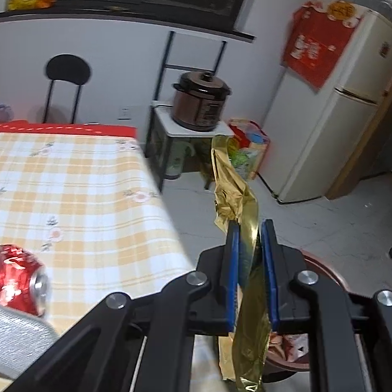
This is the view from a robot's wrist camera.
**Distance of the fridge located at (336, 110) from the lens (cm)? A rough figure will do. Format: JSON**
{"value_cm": 121}

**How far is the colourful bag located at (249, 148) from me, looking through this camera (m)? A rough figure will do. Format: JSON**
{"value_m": 1.61}

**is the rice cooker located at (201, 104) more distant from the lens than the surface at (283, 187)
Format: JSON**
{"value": false}

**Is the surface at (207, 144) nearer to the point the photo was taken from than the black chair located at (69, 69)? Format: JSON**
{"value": false}

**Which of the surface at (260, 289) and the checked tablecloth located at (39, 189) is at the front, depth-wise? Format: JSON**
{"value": "surface at (260, 289)"}

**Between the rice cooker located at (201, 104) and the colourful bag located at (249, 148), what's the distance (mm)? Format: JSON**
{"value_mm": 552}

